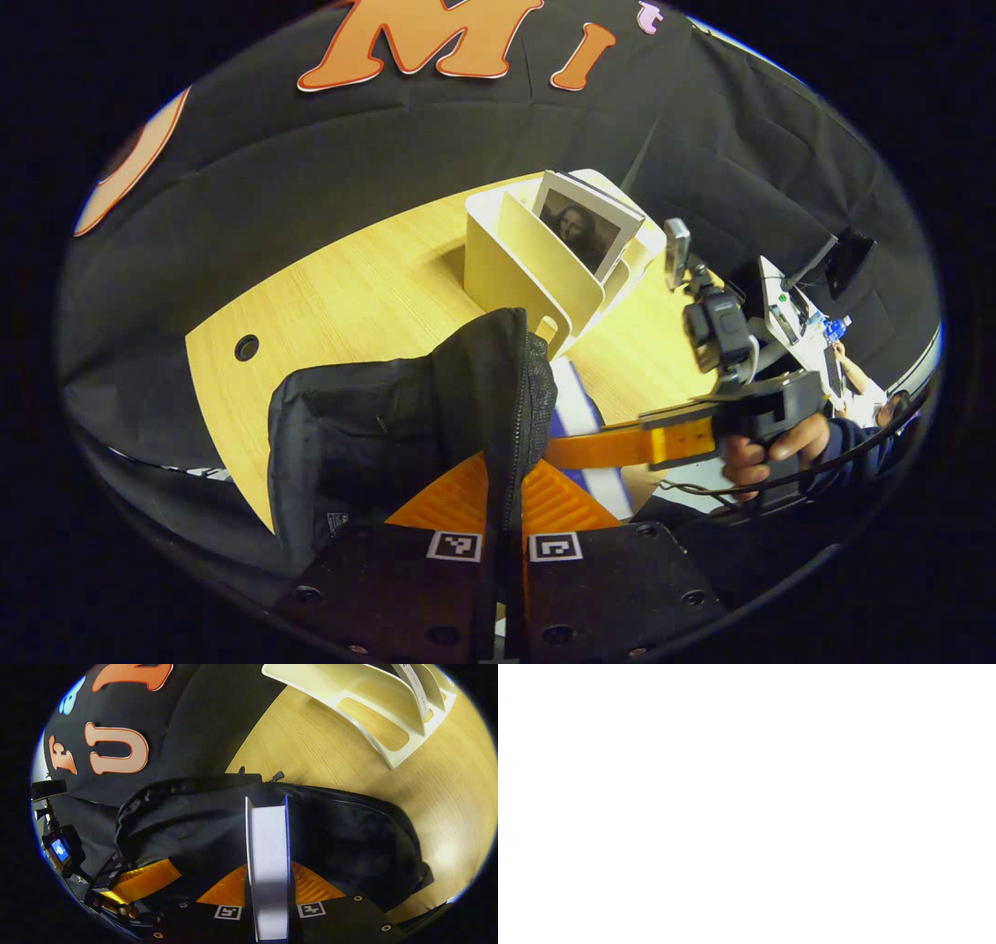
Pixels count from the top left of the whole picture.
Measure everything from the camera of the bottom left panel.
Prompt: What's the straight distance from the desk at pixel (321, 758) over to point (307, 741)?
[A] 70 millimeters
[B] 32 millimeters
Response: A

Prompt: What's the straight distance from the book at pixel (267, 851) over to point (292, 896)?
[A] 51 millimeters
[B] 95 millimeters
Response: A

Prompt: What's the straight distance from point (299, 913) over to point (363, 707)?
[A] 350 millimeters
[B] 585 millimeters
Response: A

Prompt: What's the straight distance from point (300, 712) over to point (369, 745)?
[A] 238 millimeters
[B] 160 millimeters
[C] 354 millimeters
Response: A

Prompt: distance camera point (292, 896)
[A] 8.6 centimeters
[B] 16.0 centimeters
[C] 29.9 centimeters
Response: A

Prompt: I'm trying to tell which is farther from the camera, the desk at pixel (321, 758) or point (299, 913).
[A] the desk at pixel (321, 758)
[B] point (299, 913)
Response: A

